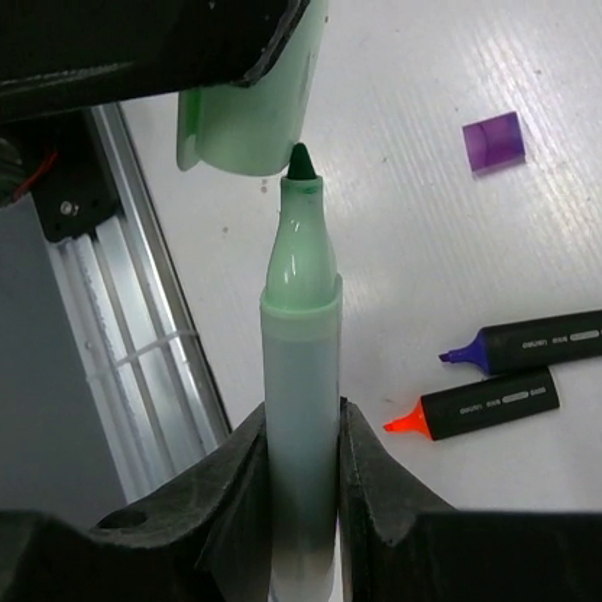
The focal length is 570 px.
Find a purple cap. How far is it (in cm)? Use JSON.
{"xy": [492, 142], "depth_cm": 31.7}
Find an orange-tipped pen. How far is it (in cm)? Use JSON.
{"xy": [484, 405], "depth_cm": 31.7}
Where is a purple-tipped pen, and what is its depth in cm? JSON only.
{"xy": [541, 342], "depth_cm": 30.6}
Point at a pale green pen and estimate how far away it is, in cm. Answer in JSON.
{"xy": [303, 362], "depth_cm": 9.7}
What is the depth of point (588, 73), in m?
0.310
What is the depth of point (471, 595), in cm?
3.1
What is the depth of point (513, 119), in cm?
31.4
